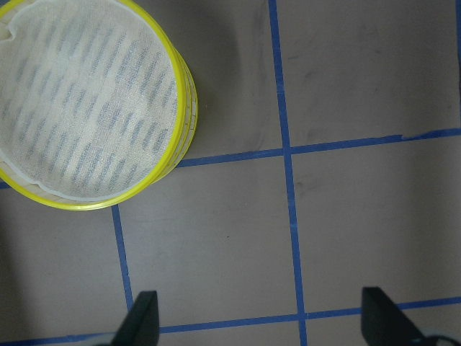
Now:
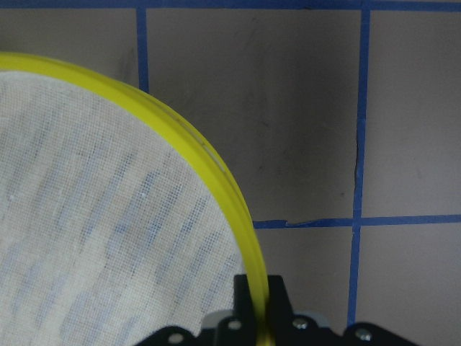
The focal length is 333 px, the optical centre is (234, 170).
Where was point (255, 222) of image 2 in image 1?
[375, 138]
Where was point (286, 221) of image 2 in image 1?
[401, 135]
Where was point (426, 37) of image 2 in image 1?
out of view
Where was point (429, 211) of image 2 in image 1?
out of view
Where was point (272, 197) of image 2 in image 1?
[388, 115]
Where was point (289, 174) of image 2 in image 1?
[402, 93]
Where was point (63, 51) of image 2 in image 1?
[210, 10]
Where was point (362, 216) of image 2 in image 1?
out of view
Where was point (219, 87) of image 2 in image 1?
[336, 24]
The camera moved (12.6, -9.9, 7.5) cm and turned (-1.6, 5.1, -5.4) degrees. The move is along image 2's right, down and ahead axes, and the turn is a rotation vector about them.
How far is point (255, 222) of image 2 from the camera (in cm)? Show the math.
Match in image 1: (375, 138)
Lens distortion: small
Without the rotation = (375, 138) rotated by (1.6, -5.1, 5.4) degrees = (344, 141)
Parallax in x = 344 - 255 = 89 px
Pixels from centre = 344 - 234 = 110 px
Depth = (focal length · move right - pixels from centre · move ahead) / parallax = (333 · 12.6 - 110 · 7.5) / 89 = (4195.8 - 825) / 89 = 3370.8 / 89 = 37.9 cm
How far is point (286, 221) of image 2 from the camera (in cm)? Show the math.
Match in image 1: (401, 135)
Lens distortion: small
Without the rotation = (401, 135) rotated by (1.6, -5.1, 5.4) degrees = (369, 141)
Parallax in x = 369 - 286 = 83 px
Pixels from centre = 369 - 234 = 135 px
Depth = (focal length · move right - pixels from centre · move ahead) / parallax = (333 · 12.6 - 135 · 7.5) / 83 = (4195.8 - 1012.5) / 83 = 3183.3 / 83 = 38.4 cm
